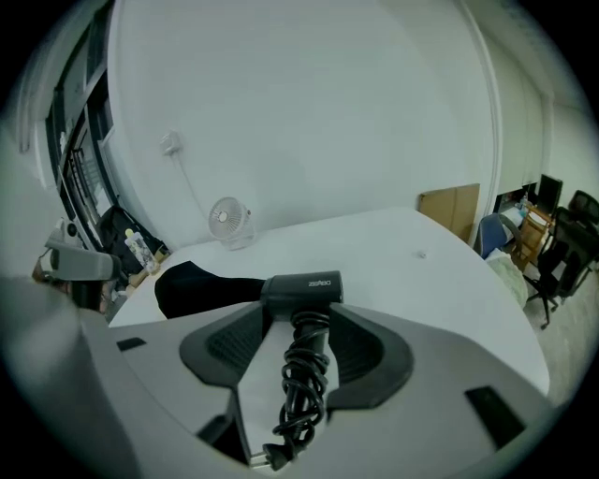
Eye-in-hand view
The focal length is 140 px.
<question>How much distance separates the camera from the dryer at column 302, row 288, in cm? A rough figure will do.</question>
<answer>Close to 18 cm.</answer>
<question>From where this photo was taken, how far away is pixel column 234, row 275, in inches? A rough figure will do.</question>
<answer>Around 14 in.</answer>
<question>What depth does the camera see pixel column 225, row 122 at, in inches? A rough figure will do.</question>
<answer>17 in.</answer>
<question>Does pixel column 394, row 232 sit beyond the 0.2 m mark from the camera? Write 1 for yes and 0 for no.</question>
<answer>1</answer>
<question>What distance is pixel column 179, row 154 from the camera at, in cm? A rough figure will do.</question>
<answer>Close to 47 cm.</answer>
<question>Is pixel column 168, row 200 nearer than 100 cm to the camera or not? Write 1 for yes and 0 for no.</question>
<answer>1</answer>
